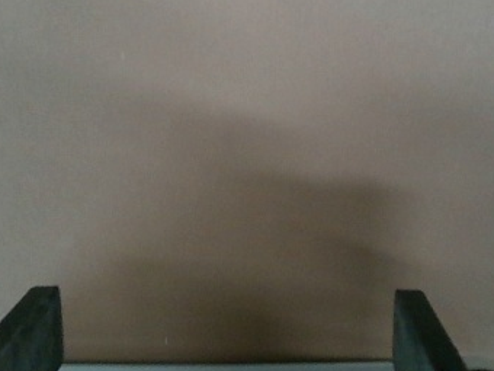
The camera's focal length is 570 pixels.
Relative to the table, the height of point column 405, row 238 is 0.0 centimetres.
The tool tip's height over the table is 11.6 centimetres.
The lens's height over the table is 25.3 centimetres.
